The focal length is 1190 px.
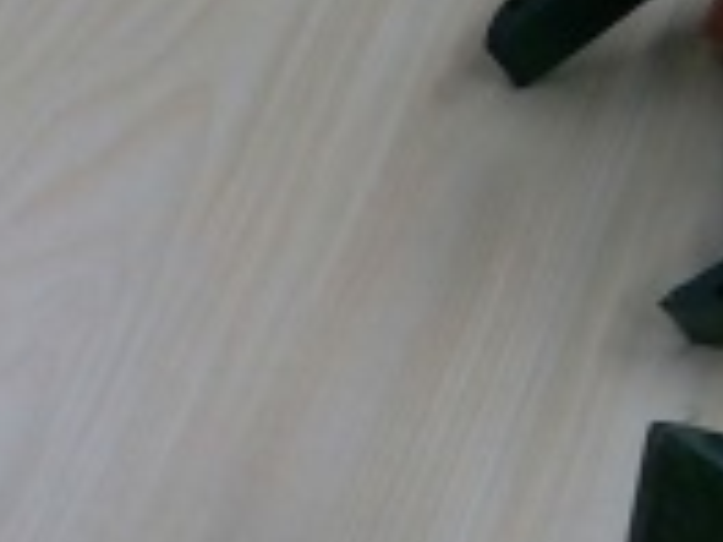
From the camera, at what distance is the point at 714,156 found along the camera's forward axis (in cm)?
32.8

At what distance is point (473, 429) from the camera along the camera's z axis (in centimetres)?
25.7

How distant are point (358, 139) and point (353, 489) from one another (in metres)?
0.103

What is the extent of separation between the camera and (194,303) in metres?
0.265

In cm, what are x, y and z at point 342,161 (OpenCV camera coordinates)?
(-0.6, -2.6, 30.4)

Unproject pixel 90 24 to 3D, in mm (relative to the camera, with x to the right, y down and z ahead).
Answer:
(-73, -67, 322)

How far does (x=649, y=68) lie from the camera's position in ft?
1.138

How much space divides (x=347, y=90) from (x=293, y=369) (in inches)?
3.67

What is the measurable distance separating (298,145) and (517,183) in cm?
5.3

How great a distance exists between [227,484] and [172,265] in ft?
0.193

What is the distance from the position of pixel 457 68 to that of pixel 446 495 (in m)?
0.133

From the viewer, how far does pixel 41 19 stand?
1.052ft

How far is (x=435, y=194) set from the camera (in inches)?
11.91

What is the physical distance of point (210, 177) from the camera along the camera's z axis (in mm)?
292

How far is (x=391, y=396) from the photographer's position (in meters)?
0.259

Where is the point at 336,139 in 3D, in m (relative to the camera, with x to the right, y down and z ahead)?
(-0.008, -0.032, 0.309)

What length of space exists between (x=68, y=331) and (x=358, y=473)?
0.225 feet

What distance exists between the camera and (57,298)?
0.848 ft
